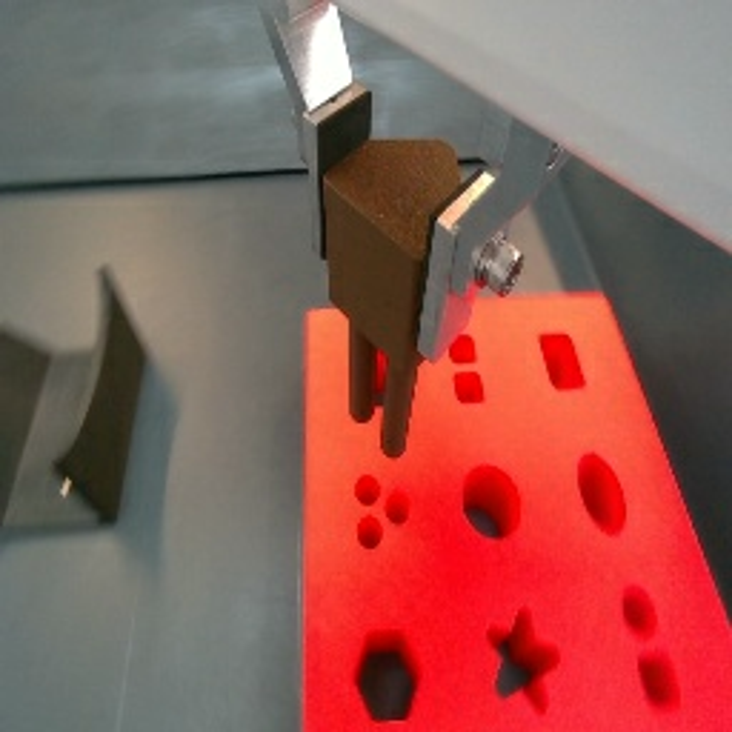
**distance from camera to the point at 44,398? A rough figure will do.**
36 cm

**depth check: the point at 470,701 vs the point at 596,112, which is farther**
the point at 470,701

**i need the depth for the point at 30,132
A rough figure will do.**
47 cm

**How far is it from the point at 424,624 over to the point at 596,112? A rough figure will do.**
22 cm

